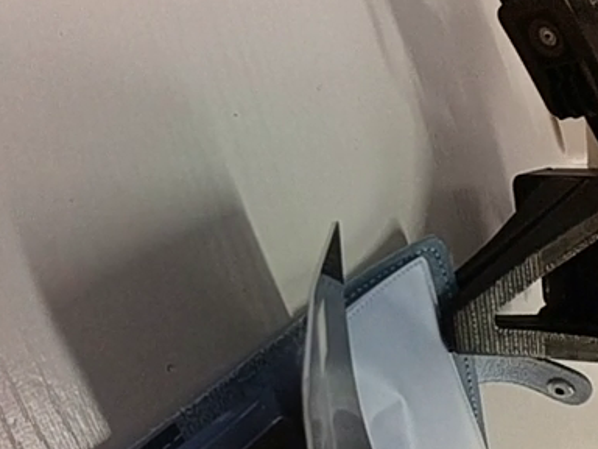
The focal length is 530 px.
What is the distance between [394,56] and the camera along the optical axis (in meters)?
0.178

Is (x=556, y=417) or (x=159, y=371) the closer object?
(x=159, y=371)

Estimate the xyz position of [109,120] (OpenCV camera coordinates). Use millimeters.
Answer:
(-36, -20, 97)

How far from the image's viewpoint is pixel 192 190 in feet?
0.358

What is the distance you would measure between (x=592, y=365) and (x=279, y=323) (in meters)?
0.310

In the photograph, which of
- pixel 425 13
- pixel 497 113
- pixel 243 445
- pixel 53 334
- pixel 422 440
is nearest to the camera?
pixel 53 334

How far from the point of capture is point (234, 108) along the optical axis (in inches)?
4.74

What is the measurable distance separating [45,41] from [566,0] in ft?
0.494

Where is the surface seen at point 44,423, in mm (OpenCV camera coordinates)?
(-43, 33, 78)

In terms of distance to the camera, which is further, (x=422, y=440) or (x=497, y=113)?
(x=497, y=113)

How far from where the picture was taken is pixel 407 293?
146 millimetres

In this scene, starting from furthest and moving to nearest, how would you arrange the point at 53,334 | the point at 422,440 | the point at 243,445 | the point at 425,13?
the point at 425,13, the point at 422,440, the point at 243,445, the point at 53,334

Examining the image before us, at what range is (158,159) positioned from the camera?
4.09 inches

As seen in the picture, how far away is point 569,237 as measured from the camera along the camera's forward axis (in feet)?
0.480

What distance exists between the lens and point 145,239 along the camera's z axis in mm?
99

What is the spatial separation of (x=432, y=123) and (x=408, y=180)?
32 millimetres

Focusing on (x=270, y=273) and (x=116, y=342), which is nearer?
(x=116, y=342)

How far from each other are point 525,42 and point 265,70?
0.340ft

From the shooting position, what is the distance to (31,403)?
7.7cm

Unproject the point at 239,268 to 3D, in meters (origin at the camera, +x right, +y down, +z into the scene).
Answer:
(-0.013, 0.010, 0.115)

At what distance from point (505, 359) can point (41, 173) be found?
15.3cm

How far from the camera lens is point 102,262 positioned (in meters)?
0.092

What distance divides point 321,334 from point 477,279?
68mm
